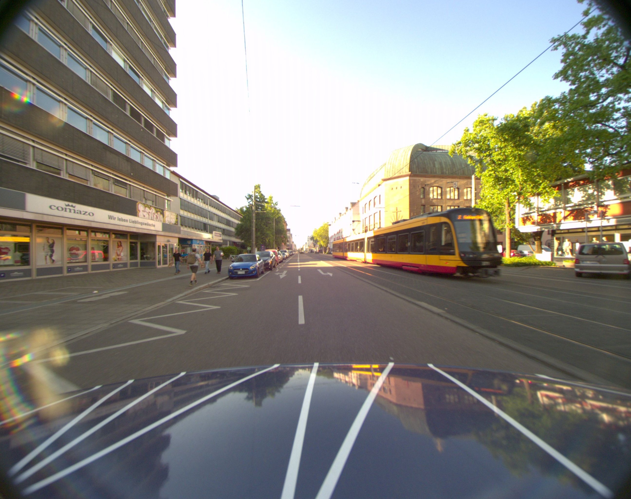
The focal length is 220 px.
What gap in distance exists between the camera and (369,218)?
5652 cm

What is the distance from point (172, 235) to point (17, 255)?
944cm

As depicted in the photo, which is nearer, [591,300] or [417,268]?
[591,300]

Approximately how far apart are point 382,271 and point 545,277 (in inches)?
369

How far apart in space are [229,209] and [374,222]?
45324mm

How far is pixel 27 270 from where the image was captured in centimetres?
1063

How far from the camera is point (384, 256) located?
56.5 feet

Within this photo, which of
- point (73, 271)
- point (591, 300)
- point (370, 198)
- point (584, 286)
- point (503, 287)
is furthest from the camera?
point (370, 198)

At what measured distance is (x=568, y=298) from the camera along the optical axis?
23.3ft

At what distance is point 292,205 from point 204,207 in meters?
29.4

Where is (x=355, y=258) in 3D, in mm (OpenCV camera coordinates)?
(4631, 832, 26644)

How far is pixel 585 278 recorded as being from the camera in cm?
1204

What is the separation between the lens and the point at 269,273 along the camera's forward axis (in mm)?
16988

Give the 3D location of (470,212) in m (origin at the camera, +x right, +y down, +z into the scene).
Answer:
(6.31, -1.62, 9.10)

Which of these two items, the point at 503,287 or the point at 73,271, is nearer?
the point at 503,287

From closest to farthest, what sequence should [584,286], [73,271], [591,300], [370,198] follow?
1. [591,300]
2. [584,286]
3. [73,271]
4. [370,198]

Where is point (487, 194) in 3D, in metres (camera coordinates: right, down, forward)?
(19.27, -6.48, 25.09)

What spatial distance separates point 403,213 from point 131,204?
41.0 metres

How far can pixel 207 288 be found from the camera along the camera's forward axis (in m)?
10.4

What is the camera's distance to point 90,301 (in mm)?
7604

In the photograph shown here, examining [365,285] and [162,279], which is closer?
[365,285]

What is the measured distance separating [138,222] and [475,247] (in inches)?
814

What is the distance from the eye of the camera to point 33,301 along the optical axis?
286 inches
